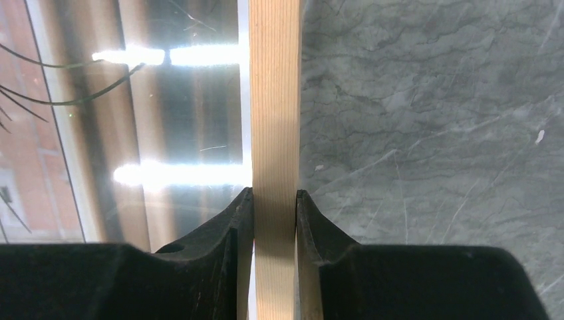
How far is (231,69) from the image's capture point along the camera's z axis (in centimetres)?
15.9

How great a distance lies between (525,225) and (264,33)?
0.201 meters

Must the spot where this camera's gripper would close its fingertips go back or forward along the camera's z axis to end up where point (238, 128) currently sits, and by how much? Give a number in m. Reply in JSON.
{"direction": "forward", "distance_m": 0.021}

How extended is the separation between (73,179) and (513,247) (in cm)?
29.2

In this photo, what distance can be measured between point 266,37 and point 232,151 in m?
0.077

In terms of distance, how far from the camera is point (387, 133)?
0.556ft

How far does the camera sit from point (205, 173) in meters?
0.180

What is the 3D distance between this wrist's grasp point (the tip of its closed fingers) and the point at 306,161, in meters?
0.037

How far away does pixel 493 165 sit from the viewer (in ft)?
0.569

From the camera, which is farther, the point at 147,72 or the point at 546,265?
the point at 546,265

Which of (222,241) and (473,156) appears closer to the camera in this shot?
(222,241)

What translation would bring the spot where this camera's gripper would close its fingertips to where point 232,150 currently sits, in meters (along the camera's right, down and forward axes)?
(-0.027, -0.024, 0.025)

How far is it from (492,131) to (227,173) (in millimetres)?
160

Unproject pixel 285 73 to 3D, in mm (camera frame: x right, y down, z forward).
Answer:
(-1, -36, 122)

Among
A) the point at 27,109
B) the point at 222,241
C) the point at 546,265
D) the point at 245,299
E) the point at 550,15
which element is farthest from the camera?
the point at 546,265

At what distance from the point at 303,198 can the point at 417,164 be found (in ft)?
0.294

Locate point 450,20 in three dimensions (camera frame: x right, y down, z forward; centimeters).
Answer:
(8.5, -7.2, 14.9)

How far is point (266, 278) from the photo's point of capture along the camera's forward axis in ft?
0.472

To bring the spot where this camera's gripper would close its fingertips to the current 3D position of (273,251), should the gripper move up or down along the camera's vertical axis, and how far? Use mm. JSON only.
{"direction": "down", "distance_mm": 26}

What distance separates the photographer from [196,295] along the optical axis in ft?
0.177

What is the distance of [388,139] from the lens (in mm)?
171

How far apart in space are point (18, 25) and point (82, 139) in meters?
0.067

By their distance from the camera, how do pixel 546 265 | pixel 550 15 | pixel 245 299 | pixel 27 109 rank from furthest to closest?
pixel 546 265, pixel 27 109, pixel 550 15, pixel 245 299

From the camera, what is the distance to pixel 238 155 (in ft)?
0.576

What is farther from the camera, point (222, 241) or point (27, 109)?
point (27, 109)

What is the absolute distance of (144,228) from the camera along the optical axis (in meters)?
0.194

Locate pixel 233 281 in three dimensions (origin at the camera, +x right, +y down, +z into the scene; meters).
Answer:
(-0.016, 0.037, 0.086)
